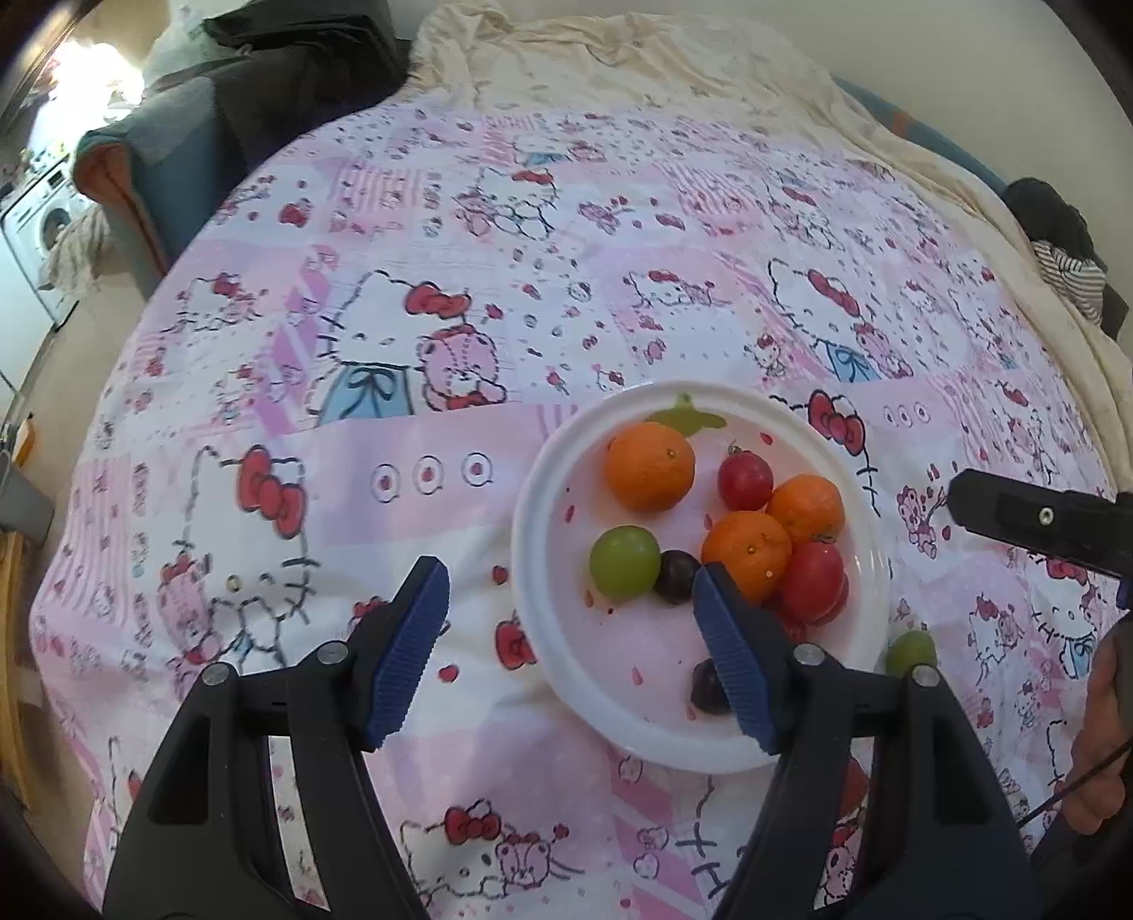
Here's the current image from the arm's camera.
Q1. To slide the pink patterned cloth at [285, 442] toward the centre of the photo, which side of it should I push, left or right?
A1. left

Q2. Which vertical edge of the picture, right or left, is nearest to the pink patterned cloth at [285, 442]?
A2. left

